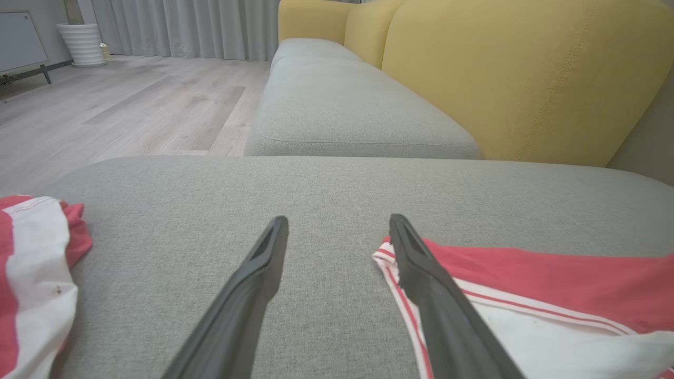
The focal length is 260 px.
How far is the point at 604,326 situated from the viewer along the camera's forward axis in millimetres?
174

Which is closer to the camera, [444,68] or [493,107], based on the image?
[493,107]

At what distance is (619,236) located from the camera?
276 mm

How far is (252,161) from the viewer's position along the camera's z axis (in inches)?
14.59

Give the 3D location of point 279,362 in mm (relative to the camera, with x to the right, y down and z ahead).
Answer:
(-35, 98, 154)

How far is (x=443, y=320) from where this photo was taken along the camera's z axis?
0.06 metres

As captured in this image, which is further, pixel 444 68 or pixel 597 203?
pixel 444 68

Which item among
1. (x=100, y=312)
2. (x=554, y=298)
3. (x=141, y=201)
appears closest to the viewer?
(x=100, y=312)

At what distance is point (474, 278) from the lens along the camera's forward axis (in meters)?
0.20

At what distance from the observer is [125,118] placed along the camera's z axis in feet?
4.57

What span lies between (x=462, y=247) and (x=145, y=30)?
4117 mm

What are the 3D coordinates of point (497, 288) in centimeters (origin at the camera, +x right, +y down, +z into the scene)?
(12.6, 6.8, 19.8)

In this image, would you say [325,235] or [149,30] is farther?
[149,30]

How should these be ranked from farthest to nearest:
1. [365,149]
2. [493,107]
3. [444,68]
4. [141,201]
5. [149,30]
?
[149,30] → [444,68] → [493,107] → [365,149] → [141,201]

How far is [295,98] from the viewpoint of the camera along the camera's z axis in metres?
0.69

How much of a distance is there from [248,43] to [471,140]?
342.8 centimetres

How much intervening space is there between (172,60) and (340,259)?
12.133 ft

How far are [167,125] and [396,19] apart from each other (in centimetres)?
131.9

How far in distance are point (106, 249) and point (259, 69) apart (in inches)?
120.73

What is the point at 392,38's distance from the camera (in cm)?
129.3

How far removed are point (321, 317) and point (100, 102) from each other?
2.19m

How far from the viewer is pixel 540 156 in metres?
0.58

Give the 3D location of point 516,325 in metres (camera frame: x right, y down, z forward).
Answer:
(0.125, 0.087, 0.176)
